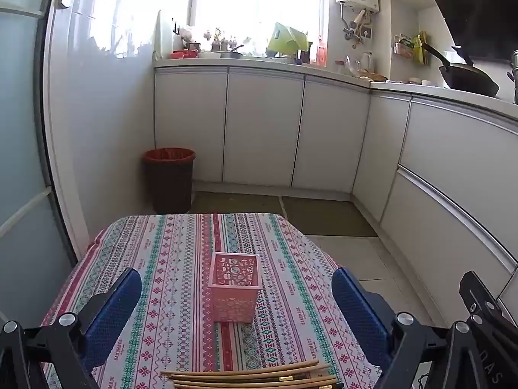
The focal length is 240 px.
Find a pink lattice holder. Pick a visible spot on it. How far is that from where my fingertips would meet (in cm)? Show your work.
Where the fingertips would meet: at (237, 266), depth ≈ 13.1 cm
Pink lattice holder: at (232, 301), depth ≈ 33.4 cm
Ahead = object depth − fingertip depth = 33.4 − 13.1 = 20.3 cm
Right of the fingertips ≈ -0.8 cm
Down from the fingertips ≈ 11.0 cm
Distance = √(ahead² + right² + down²) = √(20.3² + (-0.8)² + 11.0²) = 23.1 cm
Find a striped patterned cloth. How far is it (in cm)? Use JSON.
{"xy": [168, 332], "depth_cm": 33.6}
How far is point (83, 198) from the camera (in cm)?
63.9
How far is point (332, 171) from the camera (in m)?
1.31
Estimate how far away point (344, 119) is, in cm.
115.7
